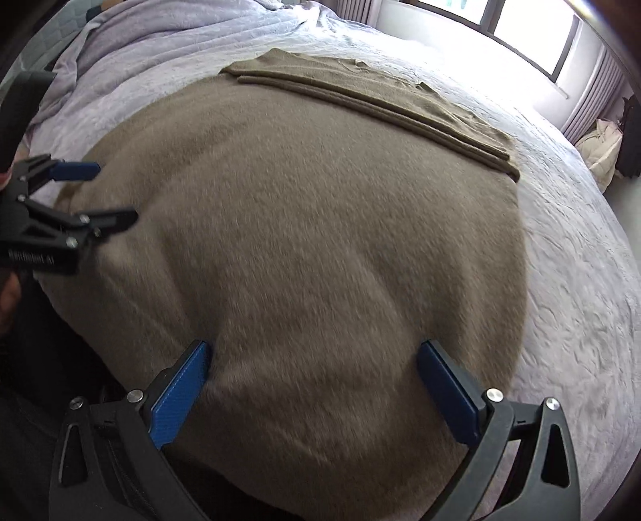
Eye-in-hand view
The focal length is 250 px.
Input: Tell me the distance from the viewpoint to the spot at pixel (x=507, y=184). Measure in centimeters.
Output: 17.1 cm.
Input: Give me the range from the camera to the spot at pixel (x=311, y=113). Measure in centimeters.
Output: 19.5 cm.
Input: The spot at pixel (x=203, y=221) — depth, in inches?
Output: 4.8 in.
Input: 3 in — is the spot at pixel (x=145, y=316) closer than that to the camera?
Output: No.
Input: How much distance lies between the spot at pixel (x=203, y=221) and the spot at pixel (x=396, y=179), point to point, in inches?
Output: 4.8 in.
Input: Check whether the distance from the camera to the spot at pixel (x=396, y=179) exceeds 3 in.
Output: Yes.
